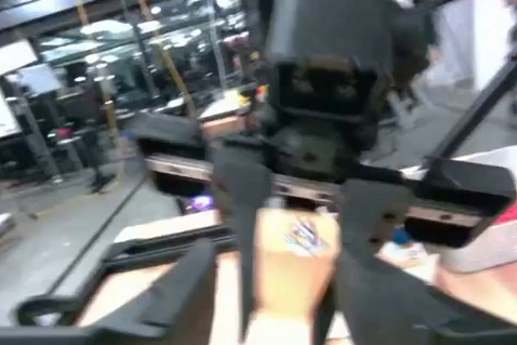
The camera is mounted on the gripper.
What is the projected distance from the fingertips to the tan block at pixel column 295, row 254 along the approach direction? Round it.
The tan block at pixel column 295, row 254: 1 centimeter.
